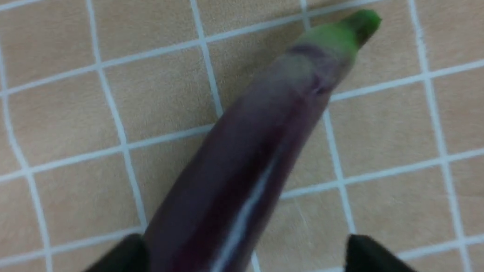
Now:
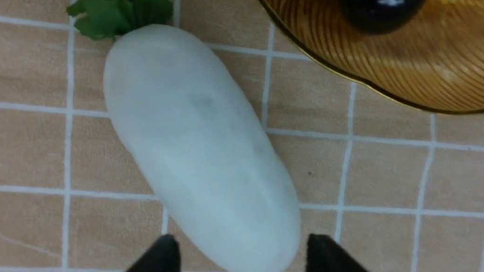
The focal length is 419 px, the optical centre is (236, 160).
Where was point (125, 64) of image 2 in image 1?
out of view
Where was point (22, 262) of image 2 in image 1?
out of view
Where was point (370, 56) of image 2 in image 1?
out of view
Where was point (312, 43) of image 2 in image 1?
out of view
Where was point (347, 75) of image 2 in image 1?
out of view
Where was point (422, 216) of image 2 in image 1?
out of view
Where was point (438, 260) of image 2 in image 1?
out of view
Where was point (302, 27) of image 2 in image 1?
out of view
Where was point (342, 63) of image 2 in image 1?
out of view
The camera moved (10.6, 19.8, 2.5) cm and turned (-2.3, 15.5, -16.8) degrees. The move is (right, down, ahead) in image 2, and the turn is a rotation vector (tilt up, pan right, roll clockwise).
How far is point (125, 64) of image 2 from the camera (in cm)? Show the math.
Match in image 1: out of view, so can't triangulate
Depth by eye ≈ 18.3 cm
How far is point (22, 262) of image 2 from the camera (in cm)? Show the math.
Match in image 1: out of view, so can't triangulate
Depth by eye ≈ 22.1 cm
